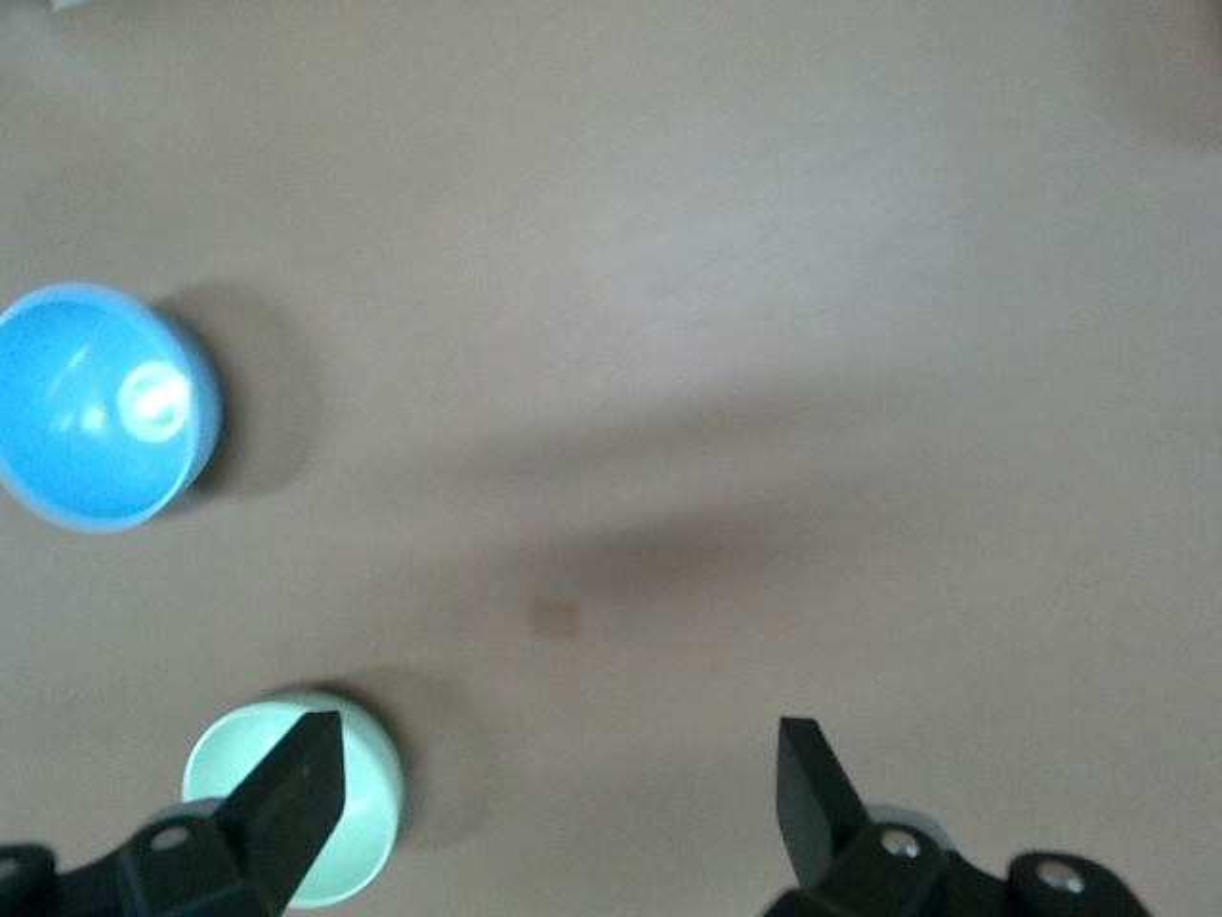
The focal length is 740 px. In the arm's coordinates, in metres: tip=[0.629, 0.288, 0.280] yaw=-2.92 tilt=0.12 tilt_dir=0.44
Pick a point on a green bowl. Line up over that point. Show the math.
Green bowl: pixel (363, 818)
Spot straight below the gripper: (650, 494)
Gap right in the image ≈ -0.183 m
Gap up in the image ≈ -0.209 m
Image right, in the arm's axes = (cos(yaw), sin(yaw)) = (cos(-2.92), sin(-2.92)) = (-0.976, -0.220)
Image up, in the arm's axes = (-sin(yaw), cos(yaw)) = (0.220, -0.976)
Move = gap right × image right + gap up × image up = -0.183 × (-0.976, -0.220) + (-0.209) × (0.220, -0.976) = (0.133, 0.244) m
Goal = tip + move = (0.629, 0.288) + (0.133, 0.244) = (0.762, 0.532) m
Distance to move = √(0.133² + 0.244²) = 0.278 m
Already lined up (within 0.02 m)? 0.278 ≥ 0.02, so no
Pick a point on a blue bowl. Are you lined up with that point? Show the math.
Blue bowl: pixel (96, 405)
Spot straight below the gripper: (650, 494)
Gap right in the image ≈ -0.331 m
Gap up in the image ≈ 0.056 m
Image right, in the arm's axes = (cos(yaw), sin(yaw)) = (cos(-2.92), sin(-2.92)) = (-0.976, -0.220)
Image up, in the arm's axes = (-sin(yaw), cos(yaw)) = (0.220, -0.976)
Move = gap right × image right + gap up × image up = -0.331 × (-0.976, -0.220) + 0.056 × (0.220, -0.976) = (0.335, 0.018) m
Goal = tip + move = (0.629, 0.288) + (0.335, 0.018) = (0.964, 0.306) m
Distance to move = √(0.335² + 0.018²) = 0.335 m
Lined up (within 0.02 m)? 0.335 ≥ 0.02, so no
